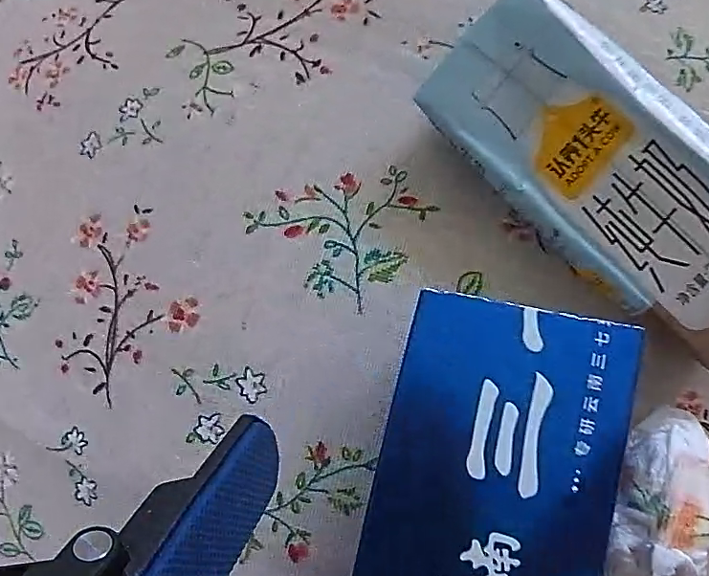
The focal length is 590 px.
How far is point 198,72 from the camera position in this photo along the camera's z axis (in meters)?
0.20

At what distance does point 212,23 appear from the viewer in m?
0.20

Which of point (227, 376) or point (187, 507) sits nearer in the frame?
point (187, 507)

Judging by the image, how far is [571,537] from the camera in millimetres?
117

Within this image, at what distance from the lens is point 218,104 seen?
0.19 meters

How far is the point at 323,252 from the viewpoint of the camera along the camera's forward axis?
0.584 feet

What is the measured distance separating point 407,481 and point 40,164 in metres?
0.17

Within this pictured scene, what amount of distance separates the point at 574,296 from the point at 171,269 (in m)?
0.12

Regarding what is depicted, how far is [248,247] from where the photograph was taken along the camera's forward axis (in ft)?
0.59

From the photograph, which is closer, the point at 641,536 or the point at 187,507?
the point at 187,507

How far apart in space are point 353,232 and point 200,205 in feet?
0.17

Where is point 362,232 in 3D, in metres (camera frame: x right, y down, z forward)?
(0.002, -0.017, 0.179)

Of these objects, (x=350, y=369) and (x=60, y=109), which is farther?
(x=60, y=109)

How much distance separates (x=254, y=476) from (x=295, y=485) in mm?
58

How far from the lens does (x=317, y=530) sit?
6.21 inches

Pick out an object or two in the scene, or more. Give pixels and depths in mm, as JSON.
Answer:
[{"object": "floral tablecloth", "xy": [154, 172], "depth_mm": 186}, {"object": "dark blue box", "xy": [494, 517], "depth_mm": 120}, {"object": "pale blue milk carton", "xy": [594, 163], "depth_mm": 146}, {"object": "crumpled tissue", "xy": [661, 512], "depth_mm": 127}]

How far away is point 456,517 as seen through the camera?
12.1 cm

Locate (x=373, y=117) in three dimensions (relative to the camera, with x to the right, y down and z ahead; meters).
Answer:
(0.005, -0.056, 0.189)
